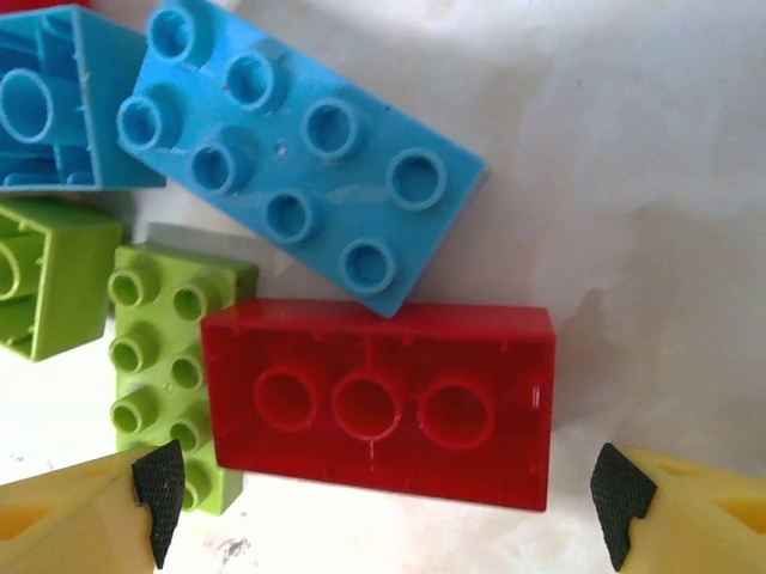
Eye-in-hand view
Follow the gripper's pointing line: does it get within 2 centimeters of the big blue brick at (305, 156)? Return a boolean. false
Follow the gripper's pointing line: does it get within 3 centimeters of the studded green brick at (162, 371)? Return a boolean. false
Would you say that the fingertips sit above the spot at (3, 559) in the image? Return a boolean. True.
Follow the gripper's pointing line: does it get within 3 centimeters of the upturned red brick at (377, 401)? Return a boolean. true
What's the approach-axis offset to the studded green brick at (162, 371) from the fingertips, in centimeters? 2.3 centimeters from the fingertips.
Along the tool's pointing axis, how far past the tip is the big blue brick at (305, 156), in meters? 0.016 meters more.
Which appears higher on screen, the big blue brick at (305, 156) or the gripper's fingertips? In the image, the big blue brick at (305, 156) appears higher than the gripper's fingertips.
